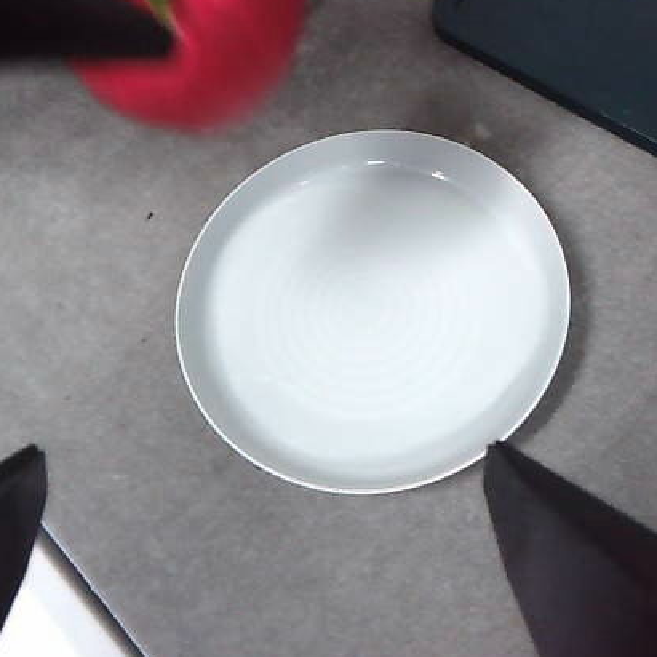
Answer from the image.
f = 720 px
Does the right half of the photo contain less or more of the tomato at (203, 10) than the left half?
less

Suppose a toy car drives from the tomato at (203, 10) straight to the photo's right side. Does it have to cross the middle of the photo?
yes

